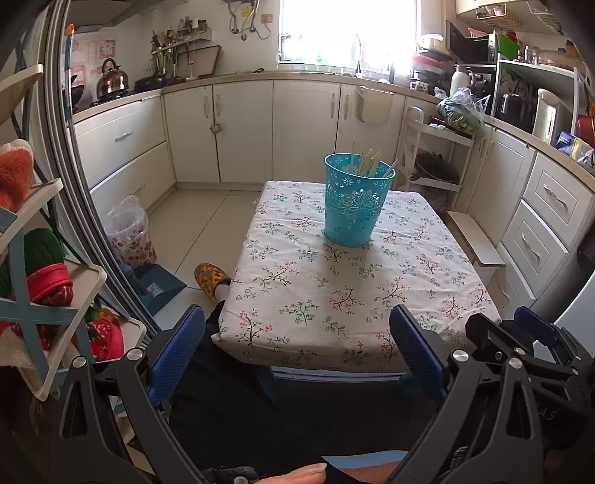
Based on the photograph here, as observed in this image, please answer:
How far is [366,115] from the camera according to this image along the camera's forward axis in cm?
100.9

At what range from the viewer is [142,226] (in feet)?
2.672

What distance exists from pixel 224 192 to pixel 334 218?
1.242 metres

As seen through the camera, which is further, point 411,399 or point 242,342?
point 411,399

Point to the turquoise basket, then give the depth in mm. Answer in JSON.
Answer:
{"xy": [355, 201], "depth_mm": 384}

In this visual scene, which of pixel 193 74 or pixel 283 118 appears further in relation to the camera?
pixel 193 74

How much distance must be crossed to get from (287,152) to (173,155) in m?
0.805

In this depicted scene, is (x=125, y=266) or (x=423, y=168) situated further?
(x=423, y=168)

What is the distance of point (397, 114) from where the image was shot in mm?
1056

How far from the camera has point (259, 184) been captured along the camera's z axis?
57.26 inches

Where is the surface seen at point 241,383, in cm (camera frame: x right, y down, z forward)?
(-7.7, 19.9, 27.4)

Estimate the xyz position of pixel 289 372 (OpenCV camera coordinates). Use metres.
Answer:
(-0.020, 0.404, 0.631)

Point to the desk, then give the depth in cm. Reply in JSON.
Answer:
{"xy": [335, 298], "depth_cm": 35.3}

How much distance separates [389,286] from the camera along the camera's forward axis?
376mm

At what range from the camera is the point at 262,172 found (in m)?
1.398

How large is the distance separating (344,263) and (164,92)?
1.497 meters

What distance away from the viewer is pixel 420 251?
450 mm

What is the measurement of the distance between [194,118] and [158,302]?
1.089 m

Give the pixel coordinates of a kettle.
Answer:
(112,78)

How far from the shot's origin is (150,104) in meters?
0.996
